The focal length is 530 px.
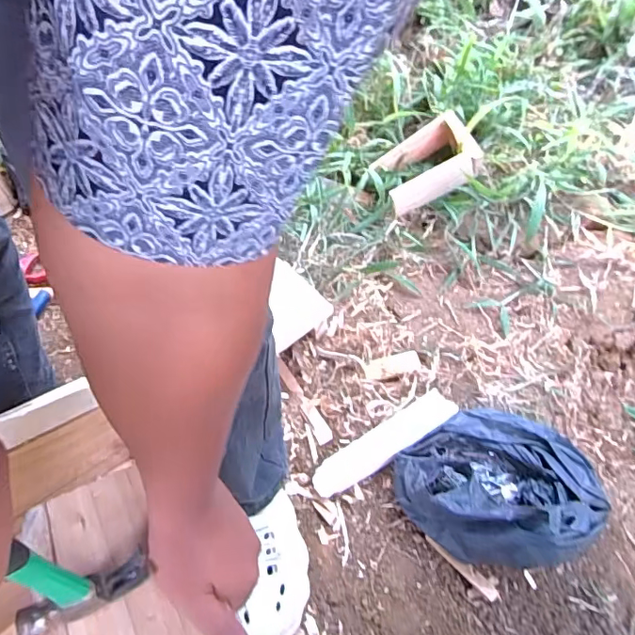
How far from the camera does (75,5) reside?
0.409ft

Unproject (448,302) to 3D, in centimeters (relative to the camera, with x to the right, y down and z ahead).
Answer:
(23.7, -2.7, 94.9)

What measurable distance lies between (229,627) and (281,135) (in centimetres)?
36.5

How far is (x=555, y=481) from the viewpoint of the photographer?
764 mm

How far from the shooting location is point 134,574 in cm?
39.5

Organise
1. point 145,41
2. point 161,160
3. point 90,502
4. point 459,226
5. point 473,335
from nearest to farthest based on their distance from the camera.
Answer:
point 145,41
point 161,160
point 90,502
point 473,335
point 459,226

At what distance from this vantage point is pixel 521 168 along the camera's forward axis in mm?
1032

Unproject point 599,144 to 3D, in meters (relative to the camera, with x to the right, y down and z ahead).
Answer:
(0.569, -0.349, 1.056)

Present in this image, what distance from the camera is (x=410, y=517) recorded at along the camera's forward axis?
2.481 ft

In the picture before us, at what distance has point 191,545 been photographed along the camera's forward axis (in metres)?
0.394

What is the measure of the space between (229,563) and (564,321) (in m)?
0.726

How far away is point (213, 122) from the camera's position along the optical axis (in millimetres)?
145

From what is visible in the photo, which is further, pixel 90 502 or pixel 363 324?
pixel 363 324

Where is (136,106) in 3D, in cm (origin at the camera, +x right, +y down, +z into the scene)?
(-4.8, -5.6, 13.8)

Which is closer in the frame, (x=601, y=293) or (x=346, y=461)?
(x=346, y=461)

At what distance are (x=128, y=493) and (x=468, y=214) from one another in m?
0.810

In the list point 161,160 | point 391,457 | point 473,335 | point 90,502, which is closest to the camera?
point 161,160

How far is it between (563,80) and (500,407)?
86.8 cm

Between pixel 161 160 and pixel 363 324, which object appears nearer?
pixel 161 160

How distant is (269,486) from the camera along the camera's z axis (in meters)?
0.663

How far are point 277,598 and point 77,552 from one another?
31.8 centimetres

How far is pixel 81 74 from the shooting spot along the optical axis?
0.134 meters

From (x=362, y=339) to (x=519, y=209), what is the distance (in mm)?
405
